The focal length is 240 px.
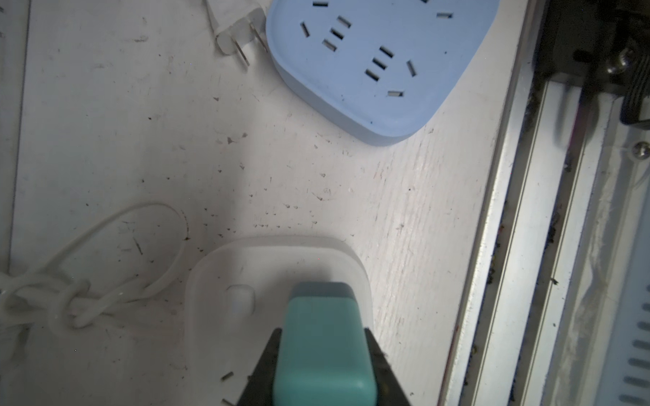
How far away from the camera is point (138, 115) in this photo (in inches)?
5.90

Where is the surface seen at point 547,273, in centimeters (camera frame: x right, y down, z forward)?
(13.9, 4.1, 15.4)

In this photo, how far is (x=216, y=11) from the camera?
13.3cm

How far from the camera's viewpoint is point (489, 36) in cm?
14.8

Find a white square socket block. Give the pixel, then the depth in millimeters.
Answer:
(231, 275), 122 millimeters

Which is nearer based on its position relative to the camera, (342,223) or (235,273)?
(235,273)

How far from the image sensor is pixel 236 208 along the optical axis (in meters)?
0.15

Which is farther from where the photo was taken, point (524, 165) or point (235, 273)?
point (524, 165)

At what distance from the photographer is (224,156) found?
15.0 cm

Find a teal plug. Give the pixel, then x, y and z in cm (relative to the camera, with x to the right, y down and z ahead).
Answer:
(324, 341), at (0.0, 3.6, 6.8)

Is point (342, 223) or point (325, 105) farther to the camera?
point (342, 223)

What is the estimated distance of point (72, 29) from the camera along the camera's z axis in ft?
0.48

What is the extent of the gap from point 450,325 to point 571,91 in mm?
154

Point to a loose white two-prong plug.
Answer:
(235, 32)

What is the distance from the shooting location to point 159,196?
151 mm

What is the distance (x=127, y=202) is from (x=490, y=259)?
0.756 ft

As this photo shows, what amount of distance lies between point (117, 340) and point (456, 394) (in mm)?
220

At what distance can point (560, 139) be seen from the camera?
0.15m

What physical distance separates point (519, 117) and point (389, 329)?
14.7cm

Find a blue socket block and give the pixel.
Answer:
[381, 59]

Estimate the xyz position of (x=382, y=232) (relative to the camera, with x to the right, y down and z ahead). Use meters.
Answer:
(0.036, 0.017, 0.152)
